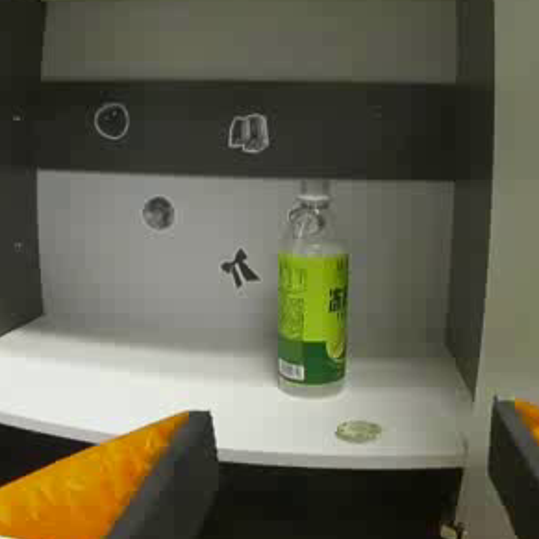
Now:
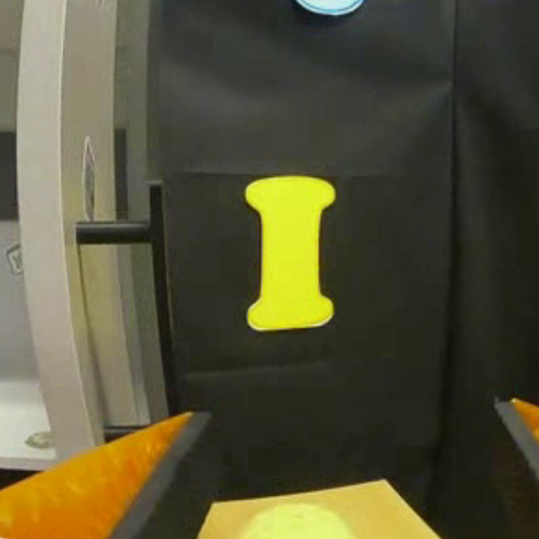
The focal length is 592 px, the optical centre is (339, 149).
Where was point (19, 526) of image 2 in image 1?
on the gripper
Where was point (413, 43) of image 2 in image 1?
out of view
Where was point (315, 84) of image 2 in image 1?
out of view
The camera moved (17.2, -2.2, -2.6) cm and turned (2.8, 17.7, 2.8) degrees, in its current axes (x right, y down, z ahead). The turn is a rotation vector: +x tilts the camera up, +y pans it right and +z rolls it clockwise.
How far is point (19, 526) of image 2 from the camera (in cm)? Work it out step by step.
Match in image 1: it moves with the camera, so can't triangulate
Depth by eye ≈ 7.7 cm
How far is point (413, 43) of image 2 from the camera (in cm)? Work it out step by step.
Match in image 1: out of view, so can't triangulate
Depth by eye ≈ 129.7 cm
